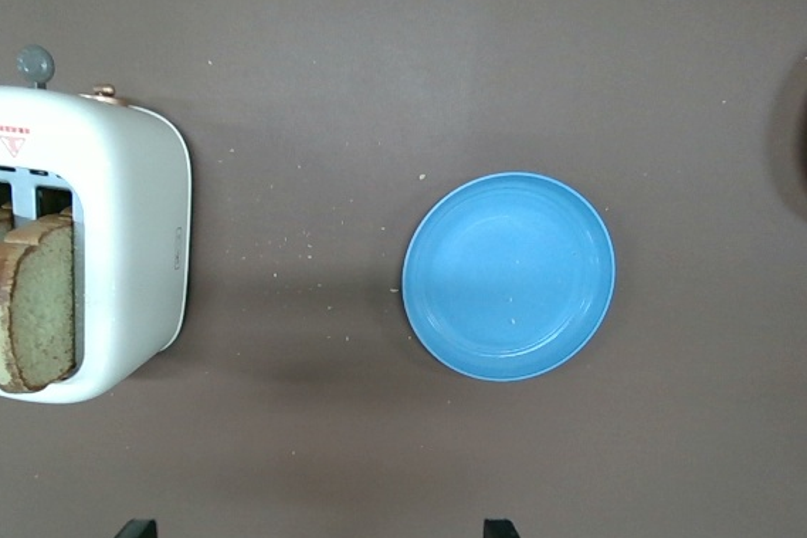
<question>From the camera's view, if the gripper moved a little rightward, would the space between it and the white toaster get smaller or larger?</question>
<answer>larger</answer>
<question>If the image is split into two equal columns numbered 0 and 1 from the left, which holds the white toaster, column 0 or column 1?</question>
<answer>column 0</answer>
